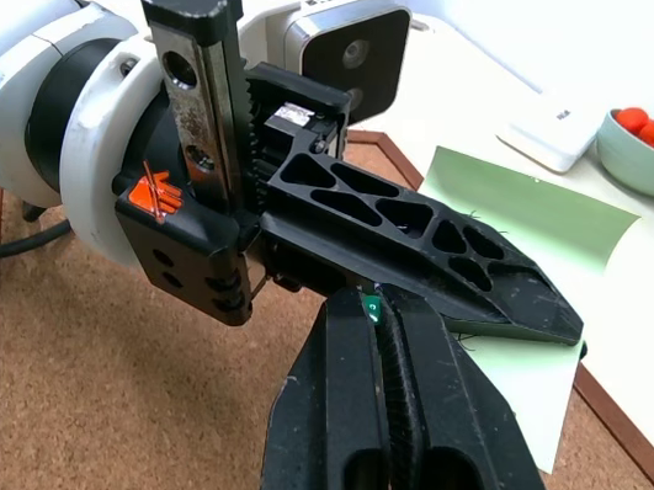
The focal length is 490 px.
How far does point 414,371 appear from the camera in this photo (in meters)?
0.067

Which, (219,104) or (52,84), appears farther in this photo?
(52,84)

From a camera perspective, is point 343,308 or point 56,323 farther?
point 56,323

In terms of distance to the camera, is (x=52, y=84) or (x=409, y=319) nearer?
(x=409, y=319)

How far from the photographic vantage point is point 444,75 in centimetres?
64.7

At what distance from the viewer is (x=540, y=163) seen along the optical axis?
526 mm

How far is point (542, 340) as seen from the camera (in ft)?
0.338

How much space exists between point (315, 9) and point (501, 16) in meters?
0.767

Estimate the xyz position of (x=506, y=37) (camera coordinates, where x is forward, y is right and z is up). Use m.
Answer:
(0.779, 0.284, 0.327)

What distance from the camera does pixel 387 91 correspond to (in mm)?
163

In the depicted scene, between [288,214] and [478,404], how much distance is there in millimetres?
60

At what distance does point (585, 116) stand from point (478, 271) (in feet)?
1.940

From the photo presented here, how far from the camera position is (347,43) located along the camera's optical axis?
0.139m

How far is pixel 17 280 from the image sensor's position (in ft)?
0.650

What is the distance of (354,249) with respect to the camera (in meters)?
0.106

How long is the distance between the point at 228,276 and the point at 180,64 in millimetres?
43

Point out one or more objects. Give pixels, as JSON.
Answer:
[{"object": "pushpin", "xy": [368, 305]}]

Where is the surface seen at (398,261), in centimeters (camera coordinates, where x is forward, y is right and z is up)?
(10.4, 1.5, -0.4)
